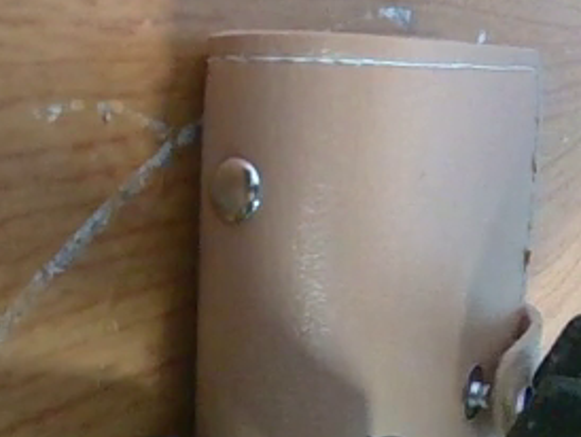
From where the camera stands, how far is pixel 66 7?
0.253 feet

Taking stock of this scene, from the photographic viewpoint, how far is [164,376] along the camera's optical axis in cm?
9.6

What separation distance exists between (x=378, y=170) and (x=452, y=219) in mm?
20

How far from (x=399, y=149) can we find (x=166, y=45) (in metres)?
0.028

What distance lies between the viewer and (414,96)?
0.093 metres

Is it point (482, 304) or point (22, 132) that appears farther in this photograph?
point (482, 304)

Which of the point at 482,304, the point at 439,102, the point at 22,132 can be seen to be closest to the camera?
the point at 22,132

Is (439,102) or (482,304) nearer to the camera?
(439,102)

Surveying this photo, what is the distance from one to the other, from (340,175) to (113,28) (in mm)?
28

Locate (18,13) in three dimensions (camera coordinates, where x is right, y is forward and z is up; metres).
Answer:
(-0.024, 0.073, 0.018)

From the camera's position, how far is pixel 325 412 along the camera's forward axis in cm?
9.1

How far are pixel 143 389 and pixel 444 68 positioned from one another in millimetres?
51

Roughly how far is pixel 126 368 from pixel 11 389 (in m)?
0.015

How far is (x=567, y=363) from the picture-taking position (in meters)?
0.127

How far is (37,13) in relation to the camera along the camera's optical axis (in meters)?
0.075

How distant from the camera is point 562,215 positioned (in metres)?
0.222

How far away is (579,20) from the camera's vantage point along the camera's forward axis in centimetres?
21.2

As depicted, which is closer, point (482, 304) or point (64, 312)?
point (64, 312)

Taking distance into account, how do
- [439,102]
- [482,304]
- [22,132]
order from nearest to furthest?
[22,132] < [439,102] < [482,304]

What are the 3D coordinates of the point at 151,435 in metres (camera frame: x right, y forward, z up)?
(-0.016, 0.096, -0.025)

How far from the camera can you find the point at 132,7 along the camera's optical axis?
0.084 metres

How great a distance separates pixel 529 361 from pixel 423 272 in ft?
0.140

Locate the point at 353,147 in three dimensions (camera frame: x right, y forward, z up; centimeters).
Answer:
(0.7, 8.8, 0.8)
